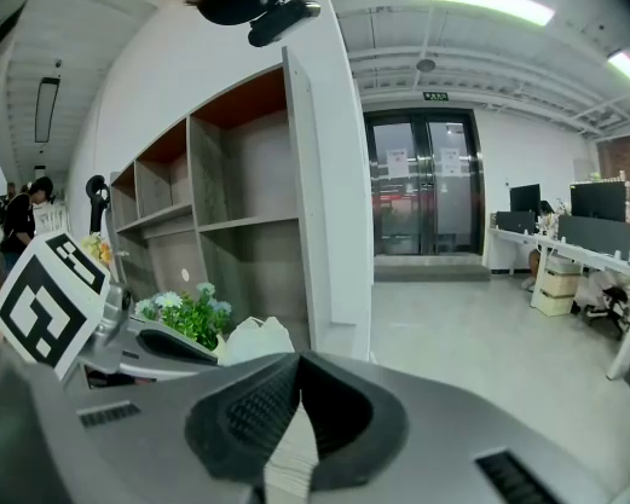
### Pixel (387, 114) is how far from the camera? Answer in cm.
About 246.5 cm.

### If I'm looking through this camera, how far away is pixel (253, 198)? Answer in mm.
Around 441 mm.

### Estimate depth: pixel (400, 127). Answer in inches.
Maybe 97.8 in.

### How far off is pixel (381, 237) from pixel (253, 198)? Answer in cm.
approx 278.9 cm

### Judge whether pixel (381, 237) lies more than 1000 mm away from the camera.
yes

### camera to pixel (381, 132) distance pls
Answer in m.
Depth: 2.588 m.

